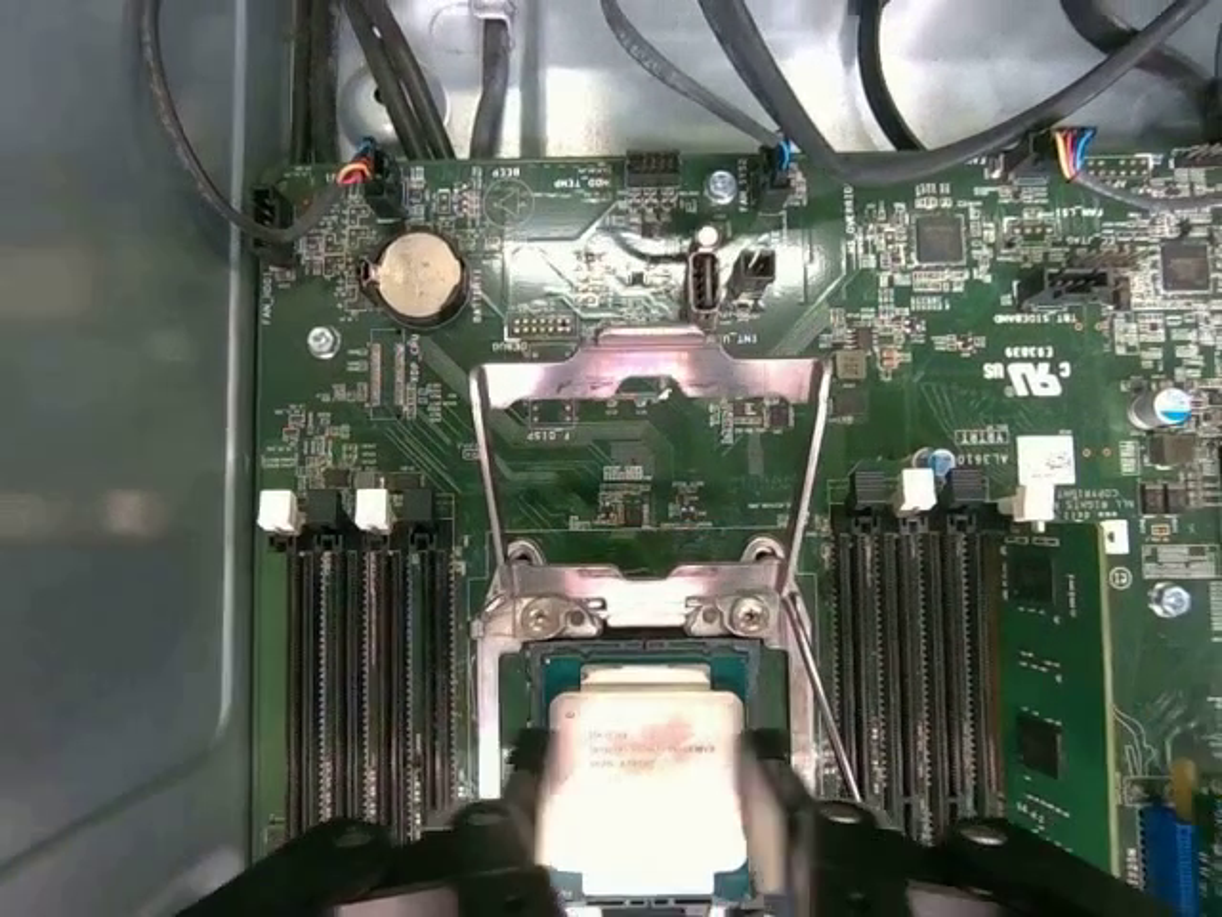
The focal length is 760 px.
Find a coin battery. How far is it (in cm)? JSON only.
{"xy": [417, 281], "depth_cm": 17.3}
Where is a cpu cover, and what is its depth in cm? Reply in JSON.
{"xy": [650, 352], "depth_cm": 17.5}
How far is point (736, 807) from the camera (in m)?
0.160
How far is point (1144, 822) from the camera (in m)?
0.168
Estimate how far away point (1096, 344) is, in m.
0.176
